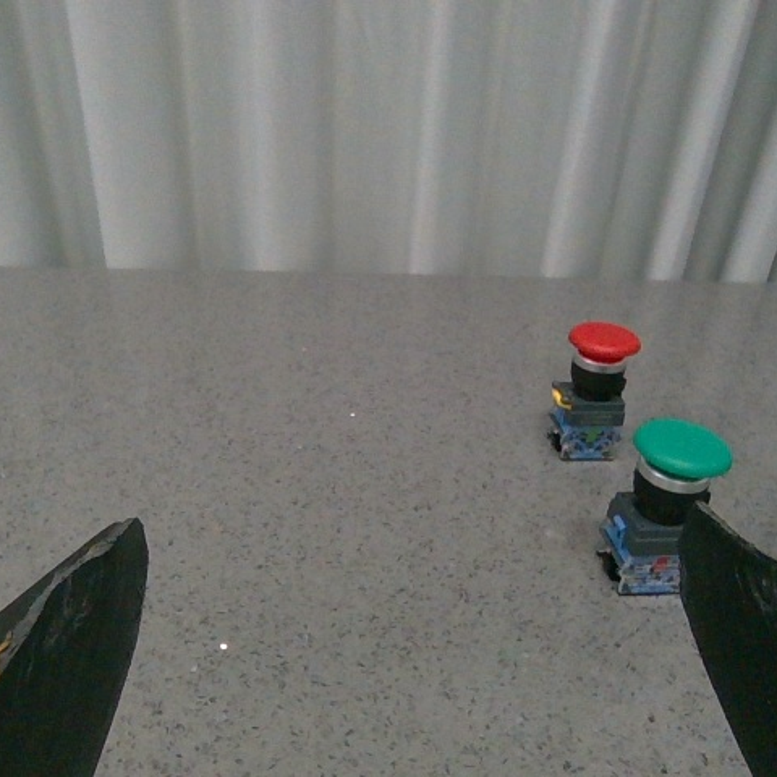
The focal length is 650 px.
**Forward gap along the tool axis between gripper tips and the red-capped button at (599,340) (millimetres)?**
Around 246 mm forward.

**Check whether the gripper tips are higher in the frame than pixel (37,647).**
Yes.

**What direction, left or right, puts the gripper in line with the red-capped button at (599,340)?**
Right!

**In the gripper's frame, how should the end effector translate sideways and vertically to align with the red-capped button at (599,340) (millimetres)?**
The gripper should go 133 mm right and 84 mm down.

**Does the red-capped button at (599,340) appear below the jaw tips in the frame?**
No.

